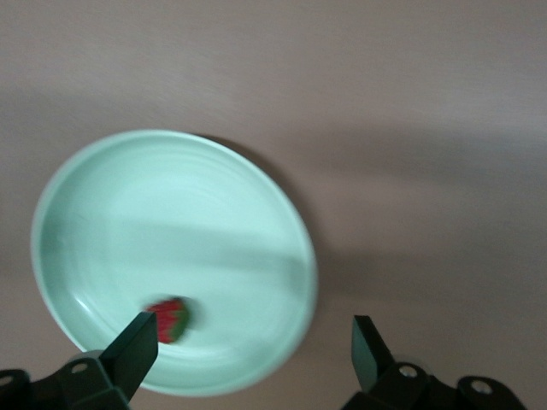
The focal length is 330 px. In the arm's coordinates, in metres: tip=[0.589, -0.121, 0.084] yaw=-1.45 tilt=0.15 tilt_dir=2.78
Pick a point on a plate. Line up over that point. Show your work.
Plate: at (85, 184)
Going straight down, the gripper lands at: (269, 269)
Gap right in the image: about -0.129 m
Gap up in the image: about 0.065 m
Image right, in the arm's axes = (cos(yaw), sin(yaw)) = (cos(-1.45), sin(-1.45)) = (0.121, -0.993)
Image up, in the arm's axes = (-sin(yaw), cos(yaw)) = (0.993, 0.121)
Move = gap right * image right + gap up * image up = -0.129 * (0.121, -0.993) + 0.065 * (0.993, 0.121) = (0.049, 0.136) m
Goal = tip + move = (0.589, -0.121) + (0.049, 0.136) = (0.638, 0.015) m
Length of the move = sqrt(0.049^2 + 0.136^2) = 0.145 m
Lined up to begin with (within 0.02 m)? 0.145 >= 0.02, so no
